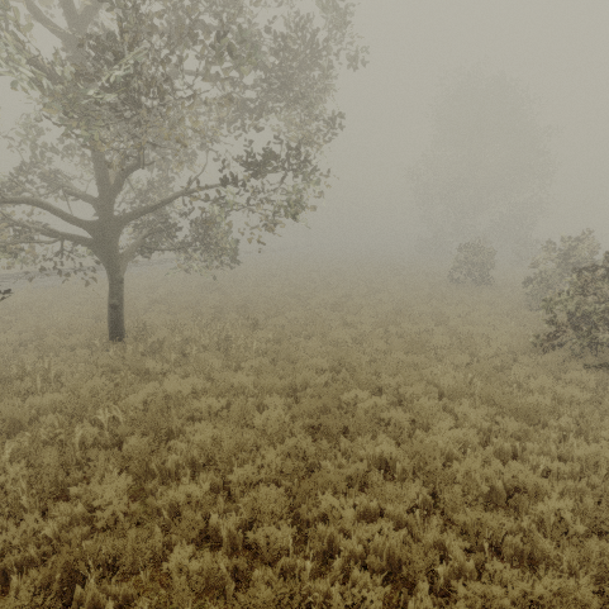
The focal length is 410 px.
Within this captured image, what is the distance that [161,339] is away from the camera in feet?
41.7

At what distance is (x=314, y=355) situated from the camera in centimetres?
1108

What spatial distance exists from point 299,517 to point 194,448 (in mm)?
2173

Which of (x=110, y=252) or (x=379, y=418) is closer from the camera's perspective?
(x=379, y=418)

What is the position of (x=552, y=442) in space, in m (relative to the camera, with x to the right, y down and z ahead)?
(4.11, 2.28, 6.17)

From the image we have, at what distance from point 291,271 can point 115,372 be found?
73.8ft

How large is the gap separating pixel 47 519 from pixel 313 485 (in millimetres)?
3550

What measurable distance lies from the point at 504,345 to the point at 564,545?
848 cm

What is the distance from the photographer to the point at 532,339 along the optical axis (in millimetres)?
11301

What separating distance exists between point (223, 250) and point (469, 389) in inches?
416

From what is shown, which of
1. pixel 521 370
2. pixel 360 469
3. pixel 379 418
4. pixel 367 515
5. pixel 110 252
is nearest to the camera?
pixel 367 515

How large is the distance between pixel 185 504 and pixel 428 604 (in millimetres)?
3539

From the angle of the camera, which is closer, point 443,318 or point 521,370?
point 521,370

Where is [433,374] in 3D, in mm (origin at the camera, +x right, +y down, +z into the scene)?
(3281, 1770, 9835)

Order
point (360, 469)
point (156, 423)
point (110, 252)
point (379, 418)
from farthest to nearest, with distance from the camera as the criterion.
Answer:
point (110, 252), point (379, 418), point (156, 423), point (360, 469)

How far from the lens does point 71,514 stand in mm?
5206

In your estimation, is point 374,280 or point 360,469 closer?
point 360,469

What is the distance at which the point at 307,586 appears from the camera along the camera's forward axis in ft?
12.8

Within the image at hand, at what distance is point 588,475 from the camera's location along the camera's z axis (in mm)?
5857

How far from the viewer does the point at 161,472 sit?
6241mm

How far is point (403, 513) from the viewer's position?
486cm

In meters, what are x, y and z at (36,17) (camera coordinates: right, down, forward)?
(-6.22, -6.69, 10.83)
